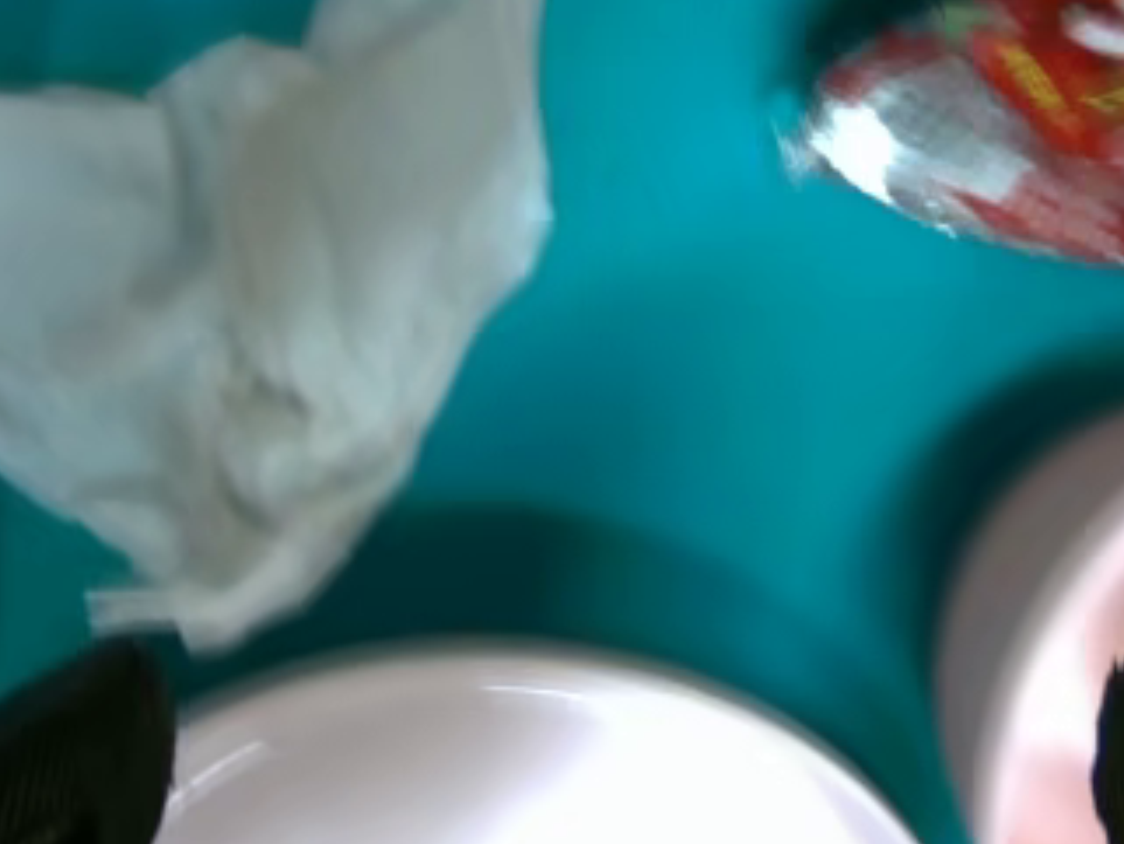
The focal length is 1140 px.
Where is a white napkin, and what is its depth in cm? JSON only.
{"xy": [183, 274], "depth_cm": 15.4}
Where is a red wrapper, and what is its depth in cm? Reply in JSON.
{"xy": [1076, 117], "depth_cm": 15.8}
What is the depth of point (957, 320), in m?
0.202
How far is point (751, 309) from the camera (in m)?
0.197
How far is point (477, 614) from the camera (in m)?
0.198
